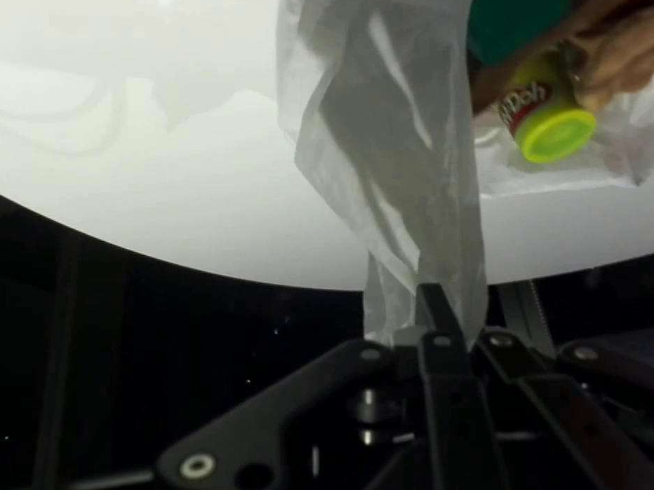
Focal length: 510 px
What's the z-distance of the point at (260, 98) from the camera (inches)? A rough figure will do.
14 in
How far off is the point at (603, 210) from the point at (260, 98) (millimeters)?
432 mm
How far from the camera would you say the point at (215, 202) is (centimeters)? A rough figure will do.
48 cm
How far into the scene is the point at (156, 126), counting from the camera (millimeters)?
381 mm
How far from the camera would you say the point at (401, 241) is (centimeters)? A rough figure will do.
18 cm
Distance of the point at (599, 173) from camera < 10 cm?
no
